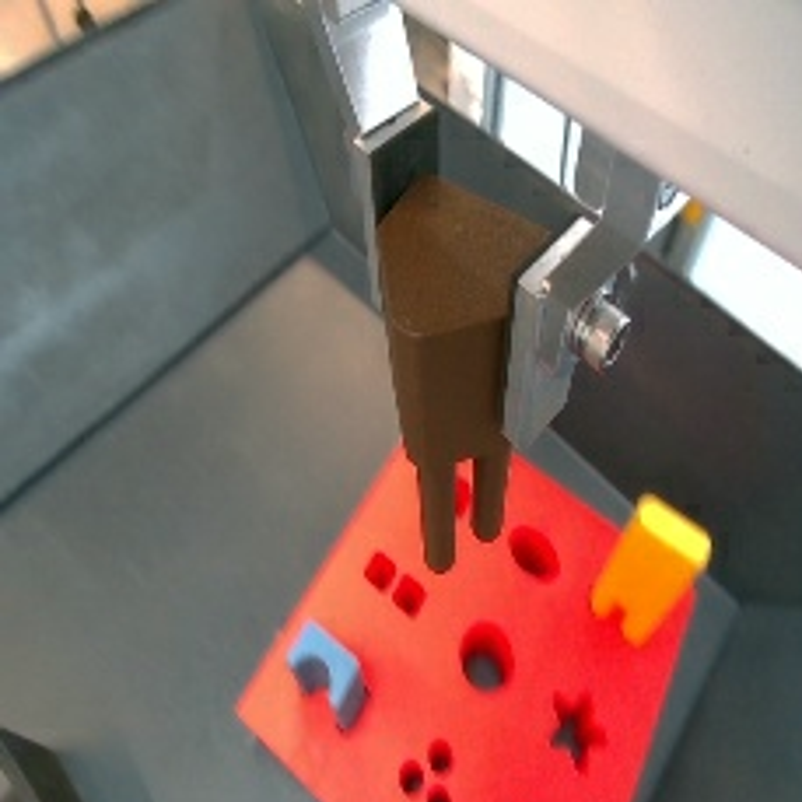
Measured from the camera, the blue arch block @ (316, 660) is thirty-two centimetres away.
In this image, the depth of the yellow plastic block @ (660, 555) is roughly thirty-one centimetres.
